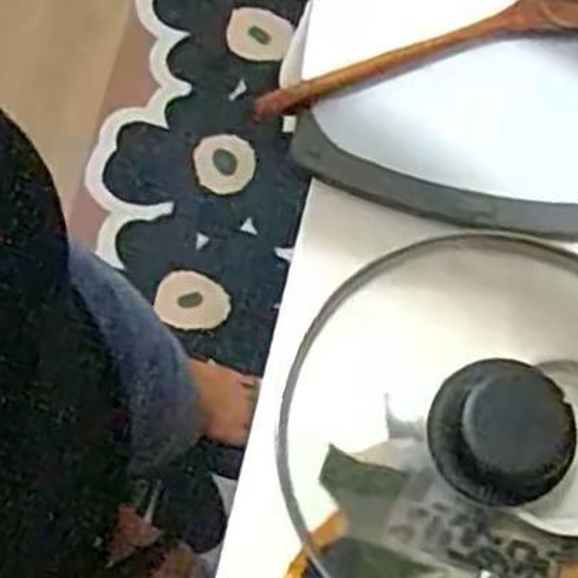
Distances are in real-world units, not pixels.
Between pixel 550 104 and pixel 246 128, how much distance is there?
0.97 m

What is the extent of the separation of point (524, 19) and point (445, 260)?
140mm

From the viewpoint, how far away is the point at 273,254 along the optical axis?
1407mm

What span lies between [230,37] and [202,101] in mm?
113

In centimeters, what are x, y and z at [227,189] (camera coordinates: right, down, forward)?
(-8.9, -14.4, 143.7)

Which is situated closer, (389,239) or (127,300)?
(389,239)

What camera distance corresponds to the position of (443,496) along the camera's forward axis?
464 mm

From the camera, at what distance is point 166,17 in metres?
1.51

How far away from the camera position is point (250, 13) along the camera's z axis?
149.9cm

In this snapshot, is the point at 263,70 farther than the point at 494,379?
Yes

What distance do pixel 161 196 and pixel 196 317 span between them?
186mm

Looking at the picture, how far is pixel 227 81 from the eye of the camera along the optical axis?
4.891ft

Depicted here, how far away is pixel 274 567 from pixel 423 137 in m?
0.23

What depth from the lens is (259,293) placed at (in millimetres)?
1391

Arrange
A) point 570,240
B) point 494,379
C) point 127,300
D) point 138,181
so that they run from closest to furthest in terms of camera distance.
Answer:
point 494,379 → point 570,240 → point 127,300 → point 138,181

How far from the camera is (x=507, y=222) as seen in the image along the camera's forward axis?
506mm

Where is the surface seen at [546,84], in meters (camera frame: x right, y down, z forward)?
(0.133, -0.106, 0.518)

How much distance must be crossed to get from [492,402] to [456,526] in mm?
69

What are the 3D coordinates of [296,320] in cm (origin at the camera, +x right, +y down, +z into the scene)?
(0.4, 1.6, 50.5)

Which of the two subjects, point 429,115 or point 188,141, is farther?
point 188,141

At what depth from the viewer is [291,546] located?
18.43 inches

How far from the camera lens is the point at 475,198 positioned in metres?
0.51

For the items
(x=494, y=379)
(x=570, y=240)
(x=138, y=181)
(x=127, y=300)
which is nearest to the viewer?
(x=494, y=379)
